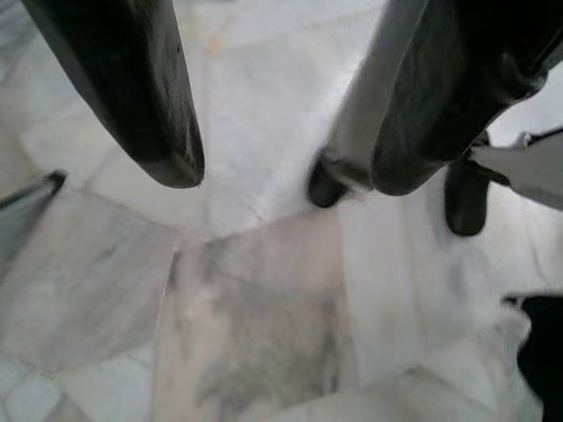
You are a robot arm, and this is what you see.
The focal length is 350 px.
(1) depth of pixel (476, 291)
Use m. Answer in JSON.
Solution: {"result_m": 0.600}
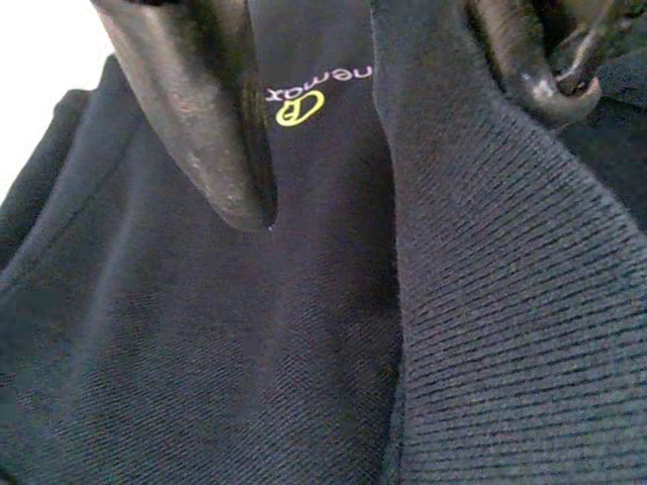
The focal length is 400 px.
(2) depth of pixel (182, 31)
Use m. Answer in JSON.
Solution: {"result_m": 0.080}
